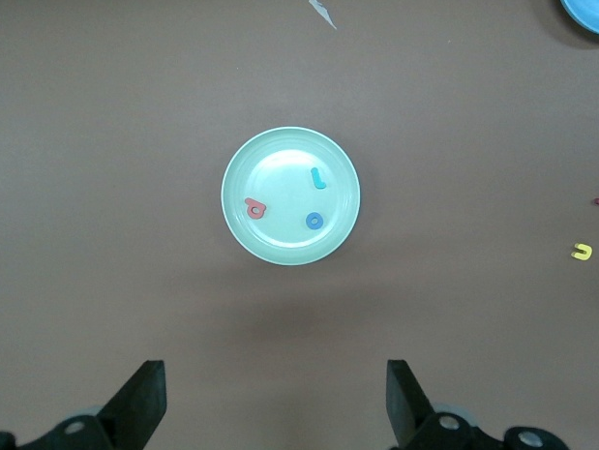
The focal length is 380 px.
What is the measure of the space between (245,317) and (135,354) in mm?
185

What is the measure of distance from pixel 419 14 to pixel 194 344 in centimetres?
59.0

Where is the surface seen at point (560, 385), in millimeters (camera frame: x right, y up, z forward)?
(422, -260, 598)

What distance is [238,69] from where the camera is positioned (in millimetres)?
532

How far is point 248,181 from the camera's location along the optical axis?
0.548 meters

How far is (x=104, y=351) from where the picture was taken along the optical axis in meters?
0.588

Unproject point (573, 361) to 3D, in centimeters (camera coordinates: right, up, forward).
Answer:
(43.9, -21.9, 59.3)

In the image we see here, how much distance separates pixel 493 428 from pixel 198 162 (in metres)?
0.633

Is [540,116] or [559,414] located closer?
[540,116]

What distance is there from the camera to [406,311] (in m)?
0.580

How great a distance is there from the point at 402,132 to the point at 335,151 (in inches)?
4.14

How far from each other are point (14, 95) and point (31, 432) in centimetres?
52.7

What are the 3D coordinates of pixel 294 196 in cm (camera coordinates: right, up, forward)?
(-0.7, 4.1, 55.3)

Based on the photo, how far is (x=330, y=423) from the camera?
60.5 centimetres

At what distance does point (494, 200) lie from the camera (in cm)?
55.8

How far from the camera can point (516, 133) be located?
0.545 meters

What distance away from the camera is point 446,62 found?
532 millimetres

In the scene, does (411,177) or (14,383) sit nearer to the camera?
(411,177)

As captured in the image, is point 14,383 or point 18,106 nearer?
point 18,106

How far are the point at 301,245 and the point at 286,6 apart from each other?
0.338m

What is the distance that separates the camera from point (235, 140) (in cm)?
54.6
